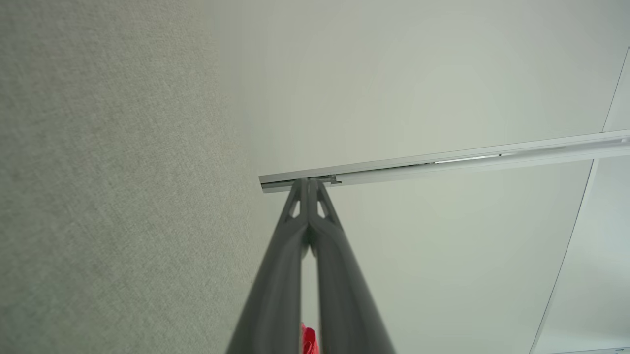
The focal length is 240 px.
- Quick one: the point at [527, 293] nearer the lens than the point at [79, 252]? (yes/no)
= No.
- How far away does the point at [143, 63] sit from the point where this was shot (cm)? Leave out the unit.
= 19.4
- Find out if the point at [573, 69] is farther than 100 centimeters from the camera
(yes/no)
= No.
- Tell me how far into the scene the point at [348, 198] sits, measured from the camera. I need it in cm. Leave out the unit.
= 77.3
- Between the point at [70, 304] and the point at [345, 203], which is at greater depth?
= point at [345, 203]
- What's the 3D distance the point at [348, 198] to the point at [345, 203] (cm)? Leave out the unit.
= 1.8
